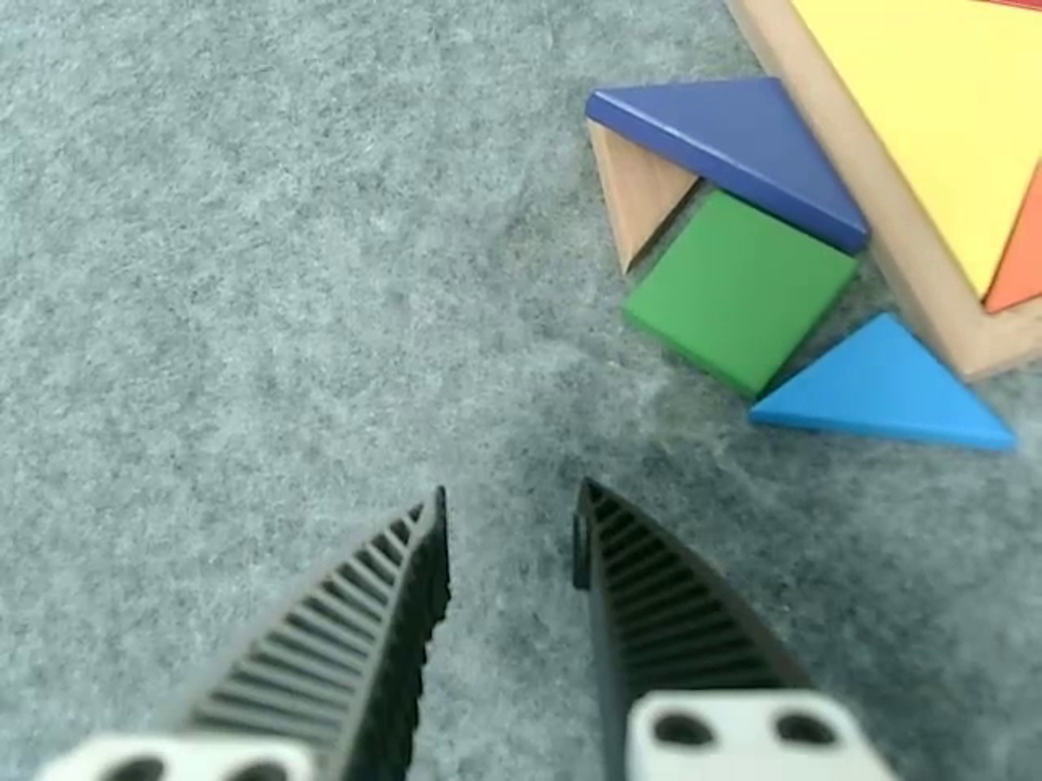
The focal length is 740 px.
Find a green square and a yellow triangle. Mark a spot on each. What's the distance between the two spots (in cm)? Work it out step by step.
Green square: pixel (743, 283), depth ≈ 14.8 cm
Yellow triangle: pixel (941, 74), depth ≈ 15.4 cm
Gap in the image plane ≈ 6.2 cm
Depth gap = 15.4 - 14.8 = 0.6 cm
Distance = √(gap in the image plane² + depth gap²) = √(6.2² + 0.6²) = 6.2 cm
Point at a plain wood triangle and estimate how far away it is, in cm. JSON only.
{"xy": [642, 183], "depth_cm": 16.4}
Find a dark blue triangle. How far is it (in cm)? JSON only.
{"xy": [736, 130], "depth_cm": 15.7}
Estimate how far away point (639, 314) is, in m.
0.151
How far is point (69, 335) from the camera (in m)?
0.188
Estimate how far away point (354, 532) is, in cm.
16.3
